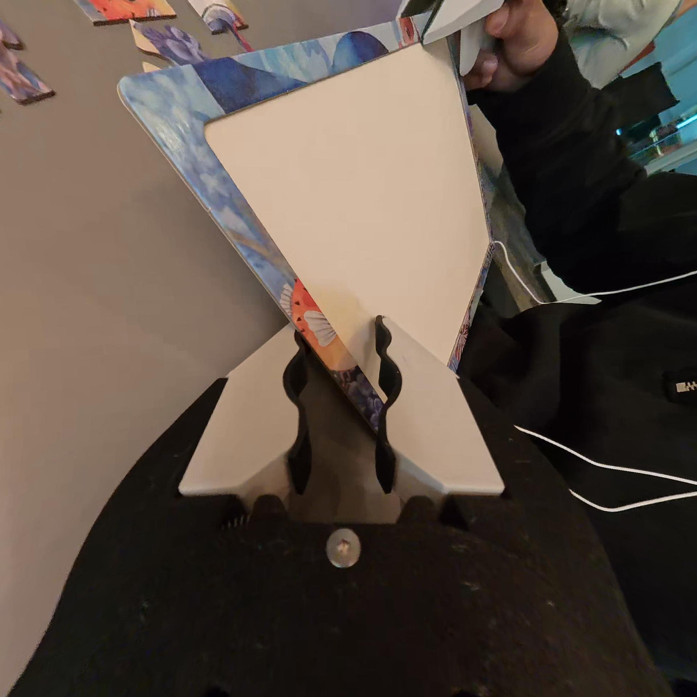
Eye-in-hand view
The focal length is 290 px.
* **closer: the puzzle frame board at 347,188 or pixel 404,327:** The puzzle frame board at 347,188
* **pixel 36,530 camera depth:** 8 cm
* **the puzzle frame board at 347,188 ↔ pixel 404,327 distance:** 8 cm
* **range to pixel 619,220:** 34 cm
